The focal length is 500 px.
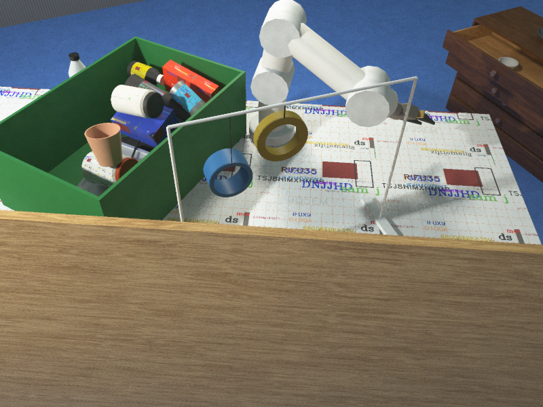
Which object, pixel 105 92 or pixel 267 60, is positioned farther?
pixel 105 92

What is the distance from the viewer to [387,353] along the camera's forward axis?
3.620 ft

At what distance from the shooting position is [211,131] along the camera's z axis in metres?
1.390

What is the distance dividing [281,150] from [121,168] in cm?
44.9

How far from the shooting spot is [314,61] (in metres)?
1.293

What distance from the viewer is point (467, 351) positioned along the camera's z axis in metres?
1.077

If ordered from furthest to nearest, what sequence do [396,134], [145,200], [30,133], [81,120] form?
[396,134] > [81,120] > [30,133] > [145,200]

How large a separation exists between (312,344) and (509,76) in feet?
5.523

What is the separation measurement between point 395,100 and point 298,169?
1.118 ft

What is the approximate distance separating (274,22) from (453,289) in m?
0.781

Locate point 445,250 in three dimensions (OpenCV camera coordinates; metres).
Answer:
(0.292, 0.079, 0.848)

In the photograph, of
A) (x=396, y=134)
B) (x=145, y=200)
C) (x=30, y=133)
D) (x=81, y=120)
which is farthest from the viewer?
(x=396, y=134)

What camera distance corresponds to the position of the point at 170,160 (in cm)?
125.6

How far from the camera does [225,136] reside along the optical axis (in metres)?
1.477

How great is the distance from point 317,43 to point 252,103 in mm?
465

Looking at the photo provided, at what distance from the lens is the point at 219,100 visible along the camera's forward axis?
1366 millimetres

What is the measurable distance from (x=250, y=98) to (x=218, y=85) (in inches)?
55.23

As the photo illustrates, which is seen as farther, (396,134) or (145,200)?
(396,134)

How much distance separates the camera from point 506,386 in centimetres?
117.7

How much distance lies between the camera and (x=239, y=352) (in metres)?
1.145

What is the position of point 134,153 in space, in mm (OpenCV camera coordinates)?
(-386, -141, 1426)

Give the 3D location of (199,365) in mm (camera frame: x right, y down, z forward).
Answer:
(-173, 388, 1206)

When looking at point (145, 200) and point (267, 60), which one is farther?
point (267, 60)
